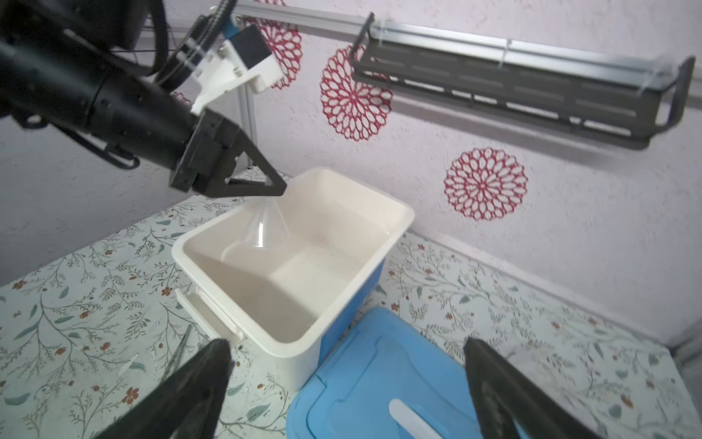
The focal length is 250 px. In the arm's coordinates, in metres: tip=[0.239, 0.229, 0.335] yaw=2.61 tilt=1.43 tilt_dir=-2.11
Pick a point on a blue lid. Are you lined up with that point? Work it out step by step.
Blue lid: pixel (386, 364)
Spot straight below the gripper: below the picture
Error right in the picture ≈ 0.083 m
Error up in the picture ≈ 0.143 m
Picture right, in the arm's axes = (cos(yaw), sin(yaw)) = (cos(2.61), sin(2.61)) = (-0.862, 0.507)
Picture up, in the arm's axes = (-sin(yaw), cos(yaw)) = (-0.507, -0.862)
Move = error right · picture right + error up · picture up = 0.083 · (-0.862, 0.507) + 0.143 · (-0.507, -0.862) = (-0.144, -0.081) m
New position = tip + move = (0.239, 0.229) + (-0.144, -0.081) = (0.095, 0.148) m
Distance to move = √((-0.144)² + (-0.081)²) = 0.165 m
Lined up (within 0.02 m)? 0.165 ≥ 0.02, so no
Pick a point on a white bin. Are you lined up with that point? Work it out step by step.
White bin: pixel (283, 296)
Spot straight below the gripper: below the picture
Error right in the picture ≈ -0.103 m
Error up in the picture ≈ 0.261 m
Picture right, in the arm's axes = (cos(yaw), sin(yaw)) = (cos(2.61), sin(2.61)) = (-0.862, 0.507)
Picture up, in the arm's axes = (-sin(yaw), cos(yaw)) = (-0.507, -0.862)
Move = error right · picture right + error up · picture up = -0.103 · (-0.862, 0.507) + 0.261 · (-0.507, -0.862) = (-0.044, -0.277) m
New position = tip + move = (0.239, 0.229) + (-0.044, -0.277) = (0.195, -0.048) m
Distance to move = √((-0.044)² + (-0.277)²) = 0.280 m
Lined up (within 0.02 m)? 0.280 ≥ 0.02, so no
